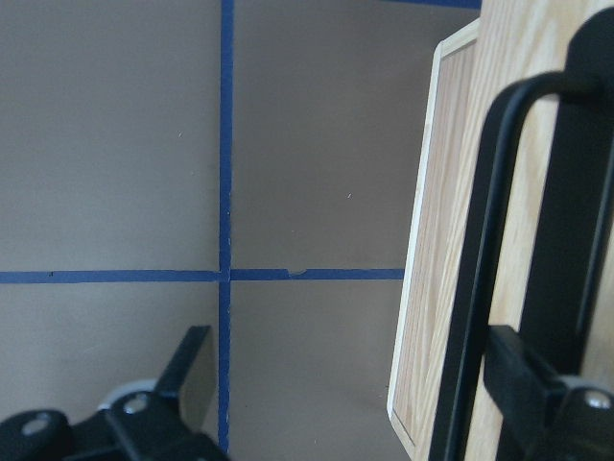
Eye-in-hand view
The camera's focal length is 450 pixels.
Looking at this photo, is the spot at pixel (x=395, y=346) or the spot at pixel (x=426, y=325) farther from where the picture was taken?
Out of the spot at pixel (x=395, y=346) and the spot at pixel (x=426, y=325), the one further from the camera is the spot at pixel (x=395, y=346).
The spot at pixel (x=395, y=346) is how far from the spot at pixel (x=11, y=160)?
The direct distance between the spot at pixel (x=11, y=160) and the spot at pixel (x=395, y=346) works out to 35.6 cm.
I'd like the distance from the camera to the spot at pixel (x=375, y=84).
The distance from the camera to the spot at pixel (x=375, y=84) is 37.7 cm.
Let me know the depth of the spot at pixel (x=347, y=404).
In camera coordinates, the spot at pixel (x=347, y=404) has a depth of 41.9 cm.
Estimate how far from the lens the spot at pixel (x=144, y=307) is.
Seen from the camera, the spot at pixel (x=144, y=307) lies at a depth of 37.9 cm.
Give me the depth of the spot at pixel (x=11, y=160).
The range from the camera to the spot at pixel (x=11, y=160) is 34.7 cm.
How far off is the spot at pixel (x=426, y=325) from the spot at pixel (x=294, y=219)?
The Euclidean distance from the spot at pixel (x=294, y=219) to the spot at pixel (x=426, y=325) measures 13.8 cm.
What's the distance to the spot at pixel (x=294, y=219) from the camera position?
Relative to the camera, the spot at pixel (x=294, y=219) sits at a depth of 38.5 cm.
